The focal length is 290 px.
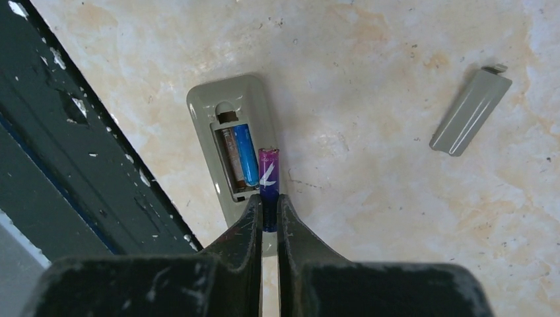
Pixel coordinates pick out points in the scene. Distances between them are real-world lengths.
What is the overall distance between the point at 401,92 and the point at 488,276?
0.180 metres

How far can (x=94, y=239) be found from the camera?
22.6 cm

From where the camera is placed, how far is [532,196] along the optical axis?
209mm

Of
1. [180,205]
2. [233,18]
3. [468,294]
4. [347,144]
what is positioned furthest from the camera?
[180,205]

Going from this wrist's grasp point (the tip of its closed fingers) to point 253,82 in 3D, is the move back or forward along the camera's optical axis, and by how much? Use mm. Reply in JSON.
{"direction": "forward", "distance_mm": 25}

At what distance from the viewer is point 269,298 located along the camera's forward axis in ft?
0.834

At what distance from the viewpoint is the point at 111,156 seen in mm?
205

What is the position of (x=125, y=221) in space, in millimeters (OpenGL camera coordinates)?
(-122, -48, -225)

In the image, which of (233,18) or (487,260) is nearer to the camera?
(233,18)

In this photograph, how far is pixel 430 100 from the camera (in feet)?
0.608

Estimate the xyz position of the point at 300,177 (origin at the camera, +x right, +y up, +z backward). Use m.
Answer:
(0.015, -0.013, -0.209)

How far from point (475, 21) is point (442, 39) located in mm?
20

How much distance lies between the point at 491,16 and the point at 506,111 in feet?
0.202

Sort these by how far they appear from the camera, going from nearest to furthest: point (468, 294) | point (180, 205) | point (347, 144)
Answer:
1. point (468, 294)
2. point (347, 144)
3. point (180, 205)

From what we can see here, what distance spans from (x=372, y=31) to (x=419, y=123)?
68mm

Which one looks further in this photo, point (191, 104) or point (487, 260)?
point (487, 260)

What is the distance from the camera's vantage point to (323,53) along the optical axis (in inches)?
6.96

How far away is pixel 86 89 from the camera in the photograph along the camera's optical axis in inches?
7.45

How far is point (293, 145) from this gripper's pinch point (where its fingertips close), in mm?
61

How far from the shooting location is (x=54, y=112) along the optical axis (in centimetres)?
19.4

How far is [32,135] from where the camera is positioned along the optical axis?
199mm

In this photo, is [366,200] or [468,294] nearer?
[468,294]

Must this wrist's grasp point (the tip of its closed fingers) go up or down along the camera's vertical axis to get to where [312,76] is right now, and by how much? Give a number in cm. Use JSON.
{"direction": "up", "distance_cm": 7.4}

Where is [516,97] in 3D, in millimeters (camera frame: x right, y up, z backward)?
(153, 41, -183)

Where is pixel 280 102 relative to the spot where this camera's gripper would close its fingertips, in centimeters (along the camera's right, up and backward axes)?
(0.4, 5.9, -4.0)

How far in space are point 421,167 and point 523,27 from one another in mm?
101

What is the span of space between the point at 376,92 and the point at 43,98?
222 mm
